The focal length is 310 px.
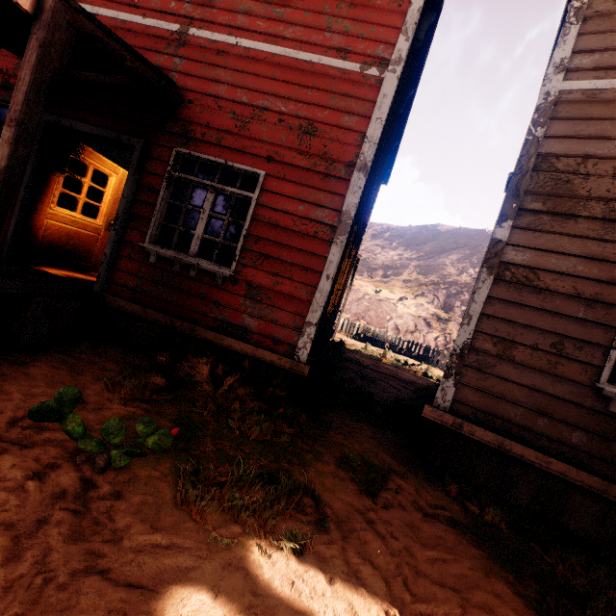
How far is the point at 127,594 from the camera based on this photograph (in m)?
1.43

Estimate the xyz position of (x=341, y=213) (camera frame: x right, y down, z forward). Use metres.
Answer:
(0.44, -1.27, 4.12)

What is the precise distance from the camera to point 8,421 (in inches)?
91.0

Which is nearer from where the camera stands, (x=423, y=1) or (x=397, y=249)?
(x=423, y=1)

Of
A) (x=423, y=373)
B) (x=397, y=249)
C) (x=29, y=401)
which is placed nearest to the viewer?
(x=29, y=401)

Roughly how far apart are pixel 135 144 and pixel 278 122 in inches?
82.2

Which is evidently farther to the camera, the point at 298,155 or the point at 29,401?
the point at 298,155

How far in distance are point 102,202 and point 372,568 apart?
6.99m

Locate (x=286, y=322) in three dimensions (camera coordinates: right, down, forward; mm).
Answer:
(-297, 205, 4223)

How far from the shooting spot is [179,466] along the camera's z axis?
2383 millimetres

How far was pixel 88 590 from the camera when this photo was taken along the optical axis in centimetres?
139

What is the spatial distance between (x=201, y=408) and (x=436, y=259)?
43463mm

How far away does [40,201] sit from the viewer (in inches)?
191

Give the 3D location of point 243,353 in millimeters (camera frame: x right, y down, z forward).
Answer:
(-933, 656, 4422)

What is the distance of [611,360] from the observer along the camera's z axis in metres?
3.05

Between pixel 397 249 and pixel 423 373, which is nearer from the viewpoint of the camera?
pixel 423 373

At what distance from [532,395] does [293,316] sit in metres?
2.90

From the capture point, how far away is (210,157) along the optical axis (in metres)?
4.36

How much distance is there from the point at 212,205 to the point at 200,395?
267 centimetres

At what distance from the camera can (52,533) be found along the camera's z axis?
1.60m

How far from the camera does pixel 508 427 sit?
339 centimetres

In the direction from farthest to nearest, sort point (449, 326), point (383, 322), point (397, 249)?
point (397, 249), point (449, 326), point (383, 322)

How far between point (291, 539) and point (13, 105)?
415 cm
